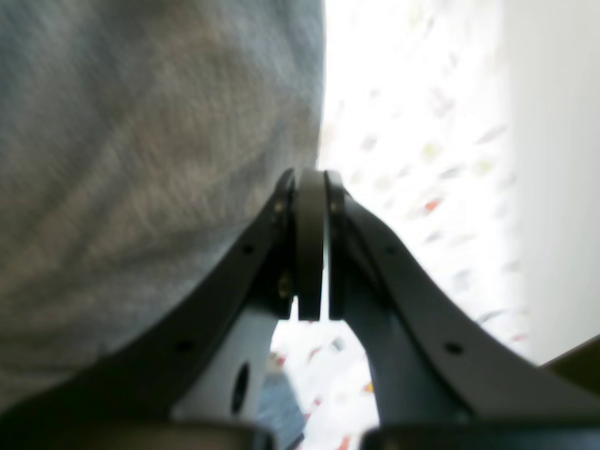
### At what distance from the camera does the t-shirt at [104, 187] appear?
Close to 6.2 in.

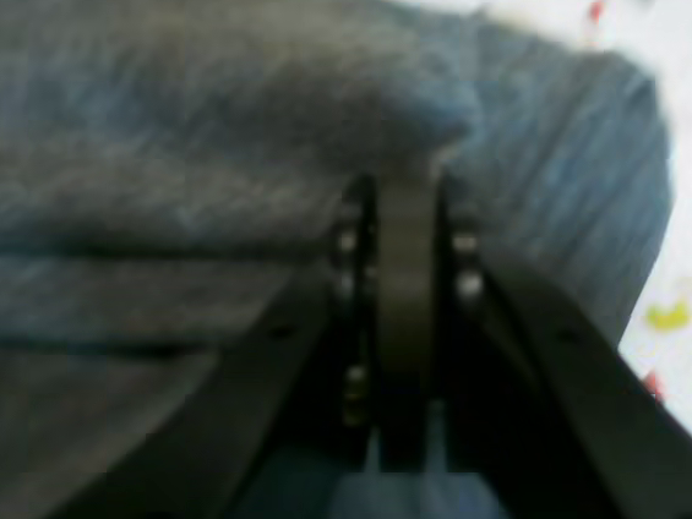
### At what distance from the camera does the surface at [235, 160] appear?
Close to 5.4 in.

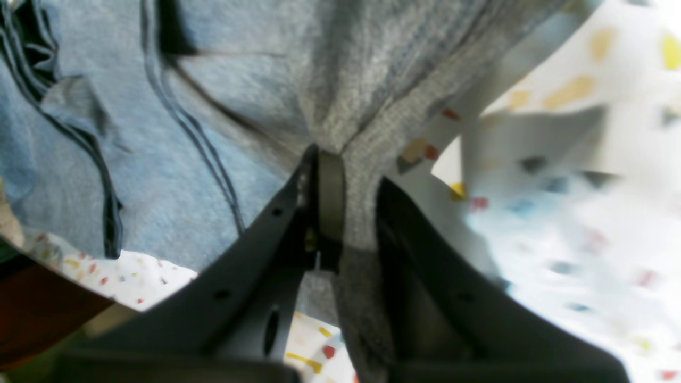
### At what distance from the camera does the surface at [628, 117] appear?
Close to 3.5 in.

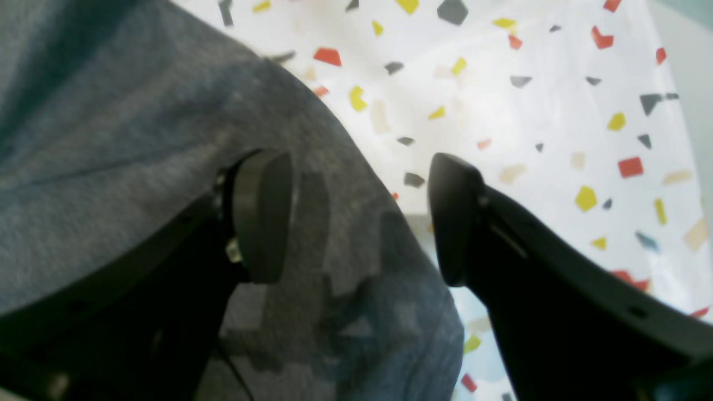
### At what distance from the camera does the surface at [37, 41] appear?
Close to 5.5 in.

